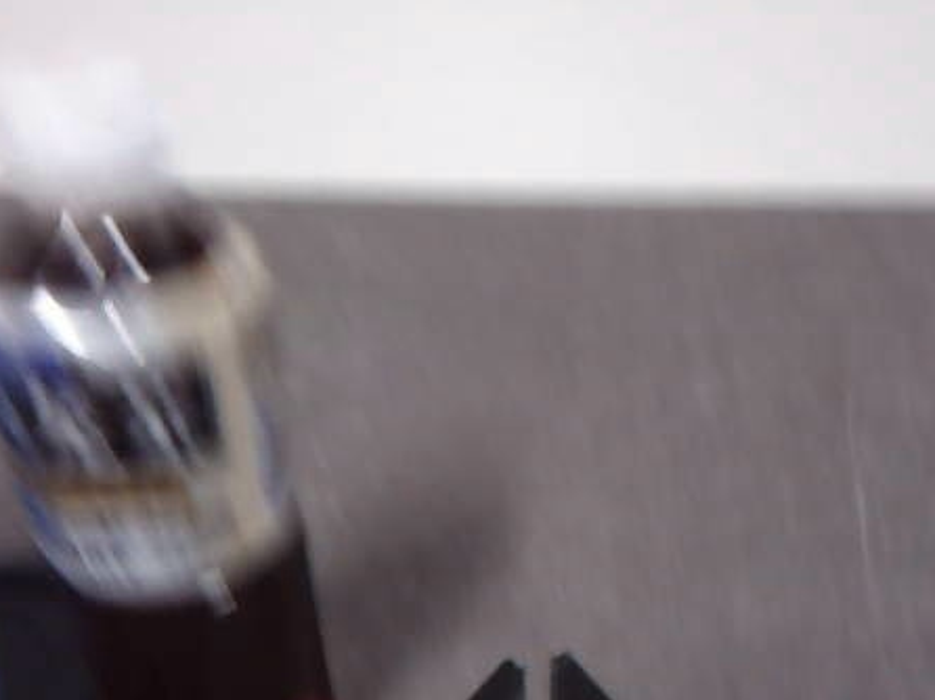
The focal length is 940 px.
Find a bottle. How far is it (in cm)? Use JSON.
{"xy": [118, 325], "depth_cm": 18.0}
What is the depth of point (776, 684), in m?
0.324
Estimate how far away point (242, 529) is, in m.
0.217
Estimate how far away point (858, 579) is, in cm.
36.7
